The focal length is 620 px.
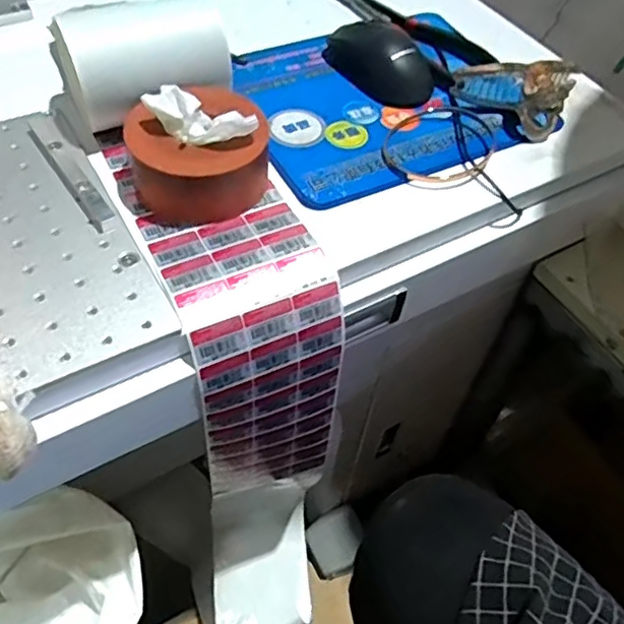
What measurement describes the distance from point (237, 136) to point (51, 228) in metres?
0.14

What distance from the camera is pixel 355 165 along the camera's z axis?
48.2cm

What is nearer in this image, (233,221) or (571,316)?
(233,221)

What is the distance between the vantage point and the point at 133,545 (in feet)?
1.88

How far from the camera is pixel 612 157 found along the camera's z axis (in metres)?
0.54

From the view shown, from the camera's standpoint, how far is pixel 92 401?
14.78 inches

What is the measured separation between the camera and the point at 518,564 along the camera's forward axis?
1.198 ft

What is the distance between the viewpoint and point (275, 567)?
0.72 m

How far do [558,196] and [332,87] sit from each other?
0.22m

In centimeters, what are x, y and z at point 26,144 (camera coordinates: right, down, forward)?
(-21.4, -12.5, 46.4)

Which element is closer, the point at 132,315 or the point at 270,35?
the point at 132,315

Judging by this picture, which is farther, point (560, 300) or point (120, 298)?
point (560, 300)

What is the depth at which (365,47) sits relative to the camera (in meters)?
0.53

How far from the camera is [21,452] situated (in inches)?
12.28

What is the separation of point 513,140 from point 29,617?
624 millimetres

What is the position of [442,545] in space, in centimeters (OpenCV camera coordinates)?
(8.2, 14.6, 38.8)

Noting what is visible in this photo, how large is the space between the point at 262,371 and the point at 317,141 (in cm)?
19.8

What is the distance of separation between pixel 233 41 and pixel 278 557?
1.874 ft

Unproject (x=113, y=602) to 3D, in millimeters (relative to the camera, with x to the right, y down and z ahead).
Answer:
(-176, 258, 550)

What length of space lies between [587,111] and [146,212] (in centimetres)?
39.4

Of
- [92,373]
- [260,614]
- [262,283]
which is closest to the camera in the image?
[92,373]

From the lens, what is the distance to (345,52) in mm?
545

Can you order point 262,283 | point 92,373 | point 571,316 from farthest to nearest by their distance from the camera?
point 571,316 > point 262,283 > point 92,373
